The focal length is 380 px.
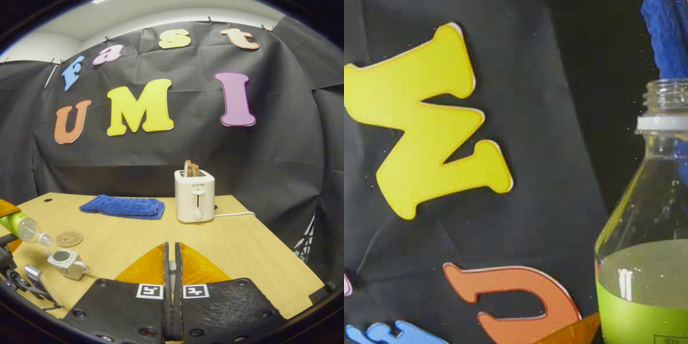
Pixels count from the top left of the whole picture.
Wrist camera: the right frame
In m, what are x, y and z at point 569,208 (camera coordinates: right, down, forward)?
(0.093, 0.074, 0.654)

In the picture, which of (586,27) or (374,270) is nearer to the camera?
(586,27)

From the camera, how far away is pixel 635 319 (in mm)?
89

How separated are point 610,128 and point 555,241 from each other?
0.26m

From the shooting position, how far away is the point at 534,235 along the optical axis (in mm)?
691

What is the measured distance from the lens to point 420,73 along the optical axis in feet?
2.09

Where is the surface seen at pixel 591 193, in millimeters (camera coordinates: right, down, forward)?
(131, 43, 635)

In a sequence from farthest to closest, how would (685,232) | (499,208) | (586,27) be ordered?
(499,208) > (586,27) > (685,232)

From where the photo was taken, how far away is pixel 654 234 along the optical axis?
0.09 metres

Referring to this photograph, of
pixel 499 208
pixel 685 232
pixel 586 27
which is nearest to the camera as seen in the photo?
pixel 685 232

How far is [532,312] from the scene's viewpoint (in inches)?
29.83

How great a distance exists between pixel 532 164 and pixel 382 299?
1.968 feet

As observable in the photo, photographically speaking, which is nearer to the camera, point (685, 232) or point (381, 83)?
point (685, 232)

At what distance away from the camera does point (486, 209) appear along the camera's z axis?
0.70m

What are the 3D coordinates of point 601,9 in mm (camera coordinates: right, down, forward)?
(120, -304, 547)

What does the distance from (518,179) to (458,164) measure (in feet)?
0.39

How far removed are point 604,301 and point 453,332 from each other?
0.88 m

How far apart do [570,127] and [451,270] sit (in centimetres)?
43.3

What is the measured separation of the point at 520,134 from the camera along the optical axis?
0.63m

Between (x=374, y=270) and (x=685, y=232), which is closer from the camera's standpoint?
(x=685, y=232)

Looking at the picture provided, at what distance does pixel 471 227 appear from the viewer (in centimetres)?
72.1

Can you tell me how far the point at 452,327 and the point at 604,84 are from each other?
0.73 m

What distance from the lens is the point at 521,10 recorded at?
567mm
